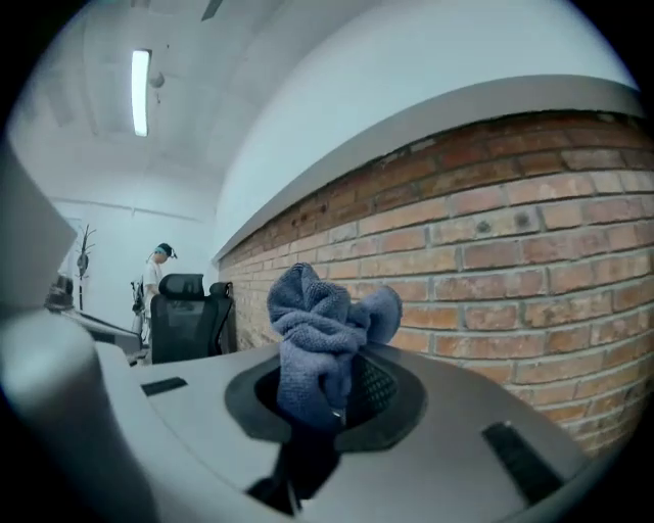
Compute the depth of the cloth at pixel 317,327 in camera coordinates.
It's roughly 7.6 cm from the lens.
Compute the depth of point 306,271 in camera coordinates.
It's roughly 9.8 cm from the lens.
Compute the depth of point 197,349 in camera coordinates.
It's roughly 69.4 cm from the lens.
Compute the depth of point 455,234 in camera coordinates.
It's roughly 27.1 cm from the lens.
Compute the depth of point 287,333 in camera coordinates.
It's roughly 7.4 cm from the lens.
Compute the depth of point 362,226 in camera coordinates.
It's roughly 43.8 cm from the lens.
